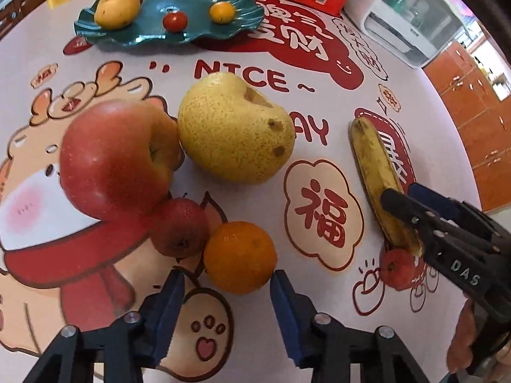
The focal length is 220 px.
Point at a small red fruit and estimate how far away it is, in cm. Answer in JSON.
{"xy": [180, 232], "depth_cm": 11.1}
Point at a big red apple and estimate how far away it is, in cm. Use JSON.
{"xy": [117, 161], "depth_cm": 8.5}
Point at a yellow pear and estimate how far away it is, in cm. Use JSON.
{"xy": [235, 128], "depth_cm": 9.9}
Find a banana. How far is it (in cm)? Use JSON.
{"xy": [376, 170], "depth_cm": 15.0}
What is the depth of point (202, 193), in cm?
14.6
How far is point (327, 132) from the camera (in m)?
0.182
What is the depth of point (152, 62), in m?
0.167
